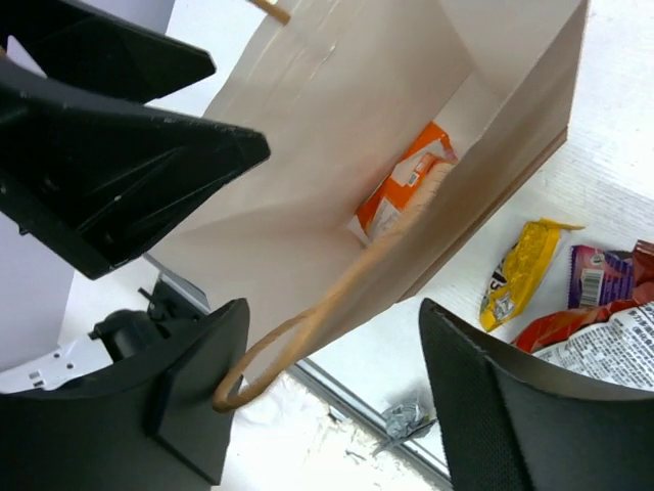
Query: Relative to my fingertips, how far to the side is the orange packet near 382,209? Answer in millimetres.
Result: 47 to the right
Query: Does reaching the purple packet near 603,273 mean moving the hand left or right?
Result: right
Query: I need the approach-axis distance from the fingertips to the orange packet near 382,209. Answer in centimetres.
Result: 20.1
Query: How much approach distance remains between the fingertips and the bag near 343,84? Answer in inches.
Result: 6.7
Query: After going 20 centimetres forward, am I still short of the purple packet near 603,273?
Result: no
